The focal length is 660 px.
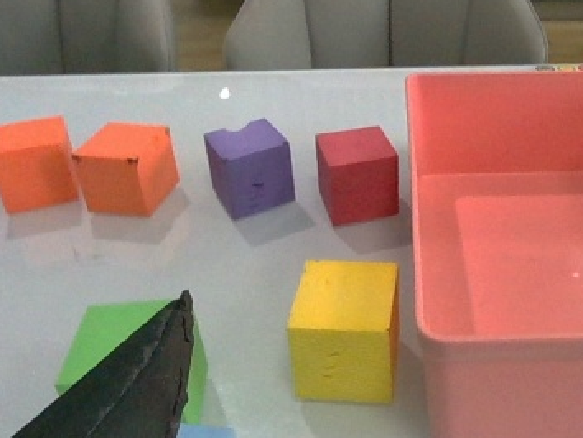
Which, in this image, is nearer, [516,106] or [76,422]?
[76,422]

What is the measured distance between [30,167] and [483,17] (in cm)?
66.4

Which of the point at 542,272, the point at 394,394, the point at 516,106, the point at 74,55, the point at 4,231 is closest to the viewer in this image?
the point at 394,394

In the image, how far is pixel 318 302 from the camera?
40.2cm

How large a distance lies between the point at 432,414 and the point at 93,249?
34.2 cm

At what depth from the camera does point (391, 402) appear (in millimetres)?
411

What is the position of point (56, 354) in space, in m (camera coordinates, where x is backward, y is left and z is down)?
(-0.485, 0.158, 0.092)

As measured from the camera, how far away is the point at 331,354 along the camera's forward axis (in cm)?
39.5

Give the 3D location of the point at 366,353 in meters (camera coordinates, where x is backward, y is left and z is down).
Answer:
(-0.388, -0.045, 0.078)

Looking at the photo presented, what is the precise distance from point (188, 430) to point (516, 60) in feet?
2.501

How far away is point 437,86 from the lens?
570mm

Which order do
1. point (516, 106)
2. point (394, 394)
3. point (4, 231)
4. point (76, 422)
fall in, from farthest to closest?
point (4, 231), point (516, 106), point (394, 394), point (76, 422)

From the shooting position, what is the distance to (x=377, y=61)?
1.048 meters

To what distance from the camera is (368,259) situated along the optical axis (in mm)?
535

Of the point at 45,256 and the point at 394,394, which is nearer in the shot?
the point at 394,394

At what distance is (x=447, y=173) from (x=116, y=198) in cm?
30.3

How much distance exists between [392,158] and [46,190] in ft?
1.044

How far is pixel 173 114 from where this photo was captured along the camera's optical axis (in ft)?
2.612

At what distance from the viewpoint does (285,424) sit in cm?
41.3

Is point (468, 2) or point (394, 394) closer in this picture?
point (394, 394)

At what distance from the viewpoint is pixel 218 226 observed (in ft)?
1.948

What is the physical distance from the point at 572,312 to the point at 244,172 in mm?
288

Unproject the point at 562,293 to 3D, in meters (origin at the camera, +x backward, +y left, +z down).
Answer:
(-0.469, -0.200, 0.056)
